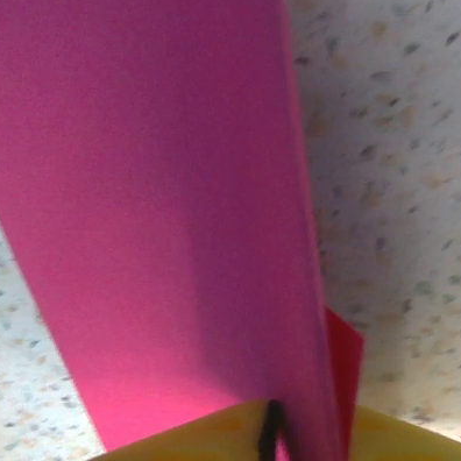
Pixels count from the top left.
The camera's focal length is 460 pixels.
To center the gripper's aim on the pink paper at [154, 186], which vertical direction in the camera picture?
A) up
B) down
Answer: A
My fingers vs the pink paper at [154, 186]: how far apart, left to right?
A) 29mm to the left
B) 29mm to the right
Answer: A
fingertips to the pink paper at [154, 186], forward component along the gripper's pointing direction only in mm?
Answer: 19mm
